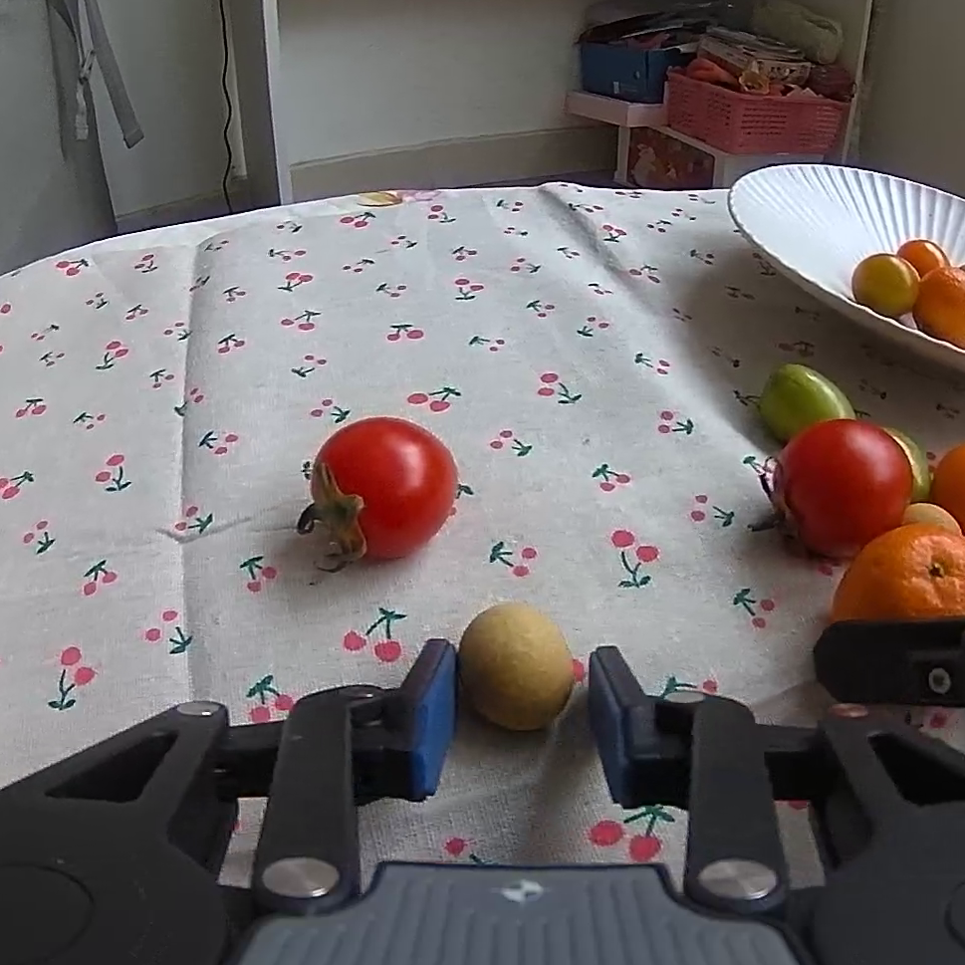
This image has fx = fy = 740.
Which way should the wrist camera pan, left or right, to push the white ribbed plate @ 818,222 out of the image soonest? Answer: left
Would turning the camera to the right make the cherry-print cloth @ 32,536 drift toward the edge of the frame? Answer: yes
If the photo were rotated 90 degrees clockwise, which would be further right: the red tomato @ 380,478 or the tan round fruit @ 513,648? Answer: the red tomato
